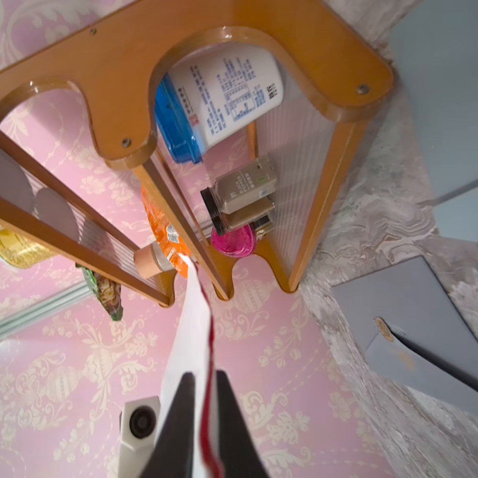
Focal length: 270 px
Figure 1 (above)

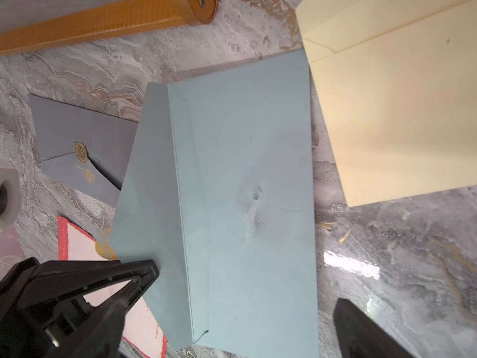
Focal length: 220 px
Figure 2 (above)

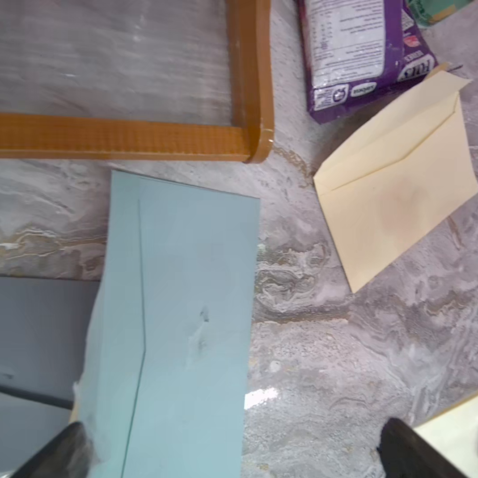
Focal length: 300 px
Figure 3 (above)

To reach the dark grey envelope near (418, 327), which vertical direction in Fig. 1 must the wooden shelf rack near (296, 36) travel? down
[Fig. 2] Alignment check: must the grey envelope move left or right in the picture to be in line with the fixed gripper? right
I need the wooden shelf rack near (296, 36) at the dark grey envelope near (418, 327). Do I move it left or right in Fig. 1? right
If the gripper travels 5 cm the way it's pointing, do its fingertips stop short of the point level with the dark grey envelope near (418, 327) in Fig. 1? yes
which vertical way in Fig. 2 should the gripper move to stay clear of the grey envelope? down
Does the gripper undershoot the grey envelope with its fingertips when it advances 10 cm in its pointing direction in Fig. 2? yes
